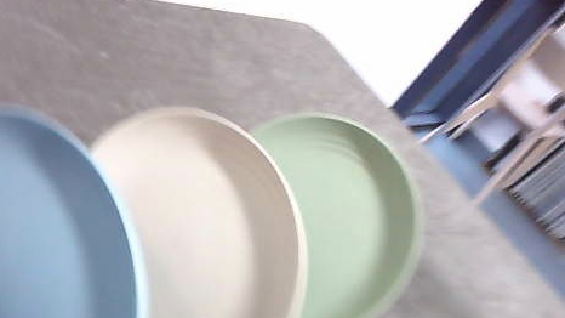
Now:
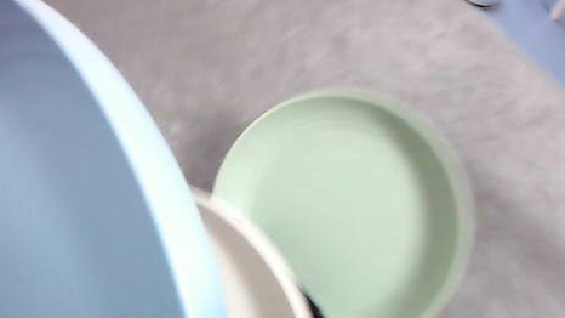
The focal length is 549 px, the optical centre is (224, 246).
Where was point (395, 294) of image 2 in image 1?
[354, 291]
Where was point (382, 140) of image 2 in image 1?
[359, 158]
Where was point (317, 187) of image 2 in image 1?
[298, 193]
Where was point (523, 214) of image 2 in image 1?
[453, 296]
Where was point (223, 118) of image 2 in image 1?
hidden
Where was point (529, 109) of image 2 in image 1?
[460, 223]
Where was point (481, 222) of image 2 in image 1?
[419, 292]
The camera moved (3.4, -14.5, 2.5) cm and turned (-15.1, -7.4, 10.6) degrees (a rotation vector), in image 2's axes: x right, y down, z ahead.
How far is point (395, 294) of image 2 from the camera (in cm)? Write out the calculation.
In image 1: (354, 291)
Lens distortion: small
Without the rotation = (354, 291) rotated by (15.1, 7.4, -10.6) degrees = (428, 111)
Parallax in y = 111 - 294 = -183 px
Pixels from centre = 111 - 246 = -135 px
Depth = (focal length * move down - pixels from centre * move ahead) / parallax = (549 * (-14.5) - (-135) * 2.5) / (-183) = (-7960.5 - (-337.5)) / (-183) = -7623 / (-183) = 41.7 cm
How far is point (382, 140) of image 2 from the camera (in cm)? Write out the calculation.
In image 1: (359, 158)
Lens distortion: small
Without the rotation = (359, 158) rotated by (15.1, 7.4, -10.6) degrees = (417, -42)
Parallax in y = -42 - 140 = -182 px
Pixels from centre = -42 - 246 = -288 px
Depth = (focal length * move down - pixels from centre * move ahead) / parallax = (549 * (-14.5) - (-288) * 2.5) / (-182) = (-7960.5 - (-720)) / (-182) = -7240.5 / (-182) = 39.8 cm
